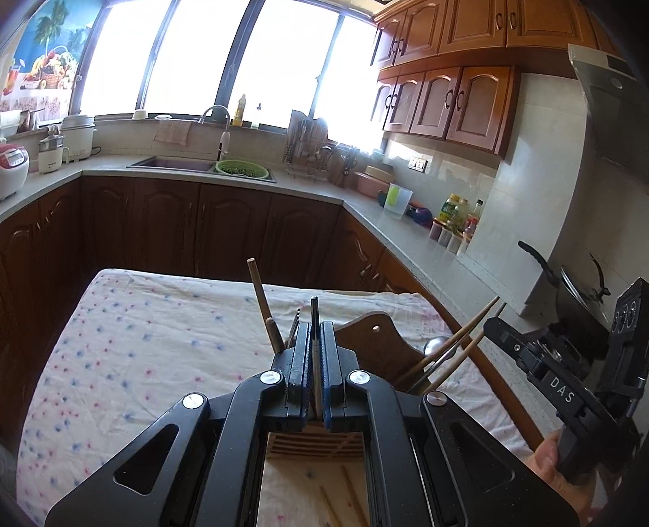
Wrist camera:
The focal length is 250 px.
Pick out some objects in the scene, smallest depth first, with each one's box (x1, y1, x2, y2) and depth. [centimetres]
clear plastic container: [447, 234, 463, 254], 95.1 cm
clear plastic container: [438, 227, 453, 247], 98.9 cm
clear plastic container: [429, 219, 443, 241], 103.3 cm
clear plastic container: [384, 184, 413, 218], 115.5 cm
green plastic basket: [215, 160, 269, 179], 128.2 cm
silver faucet: [198, 105, 230, 161], 129.6 cm
pink plastic container: [356, 172, 390, 199], 153.2 cm

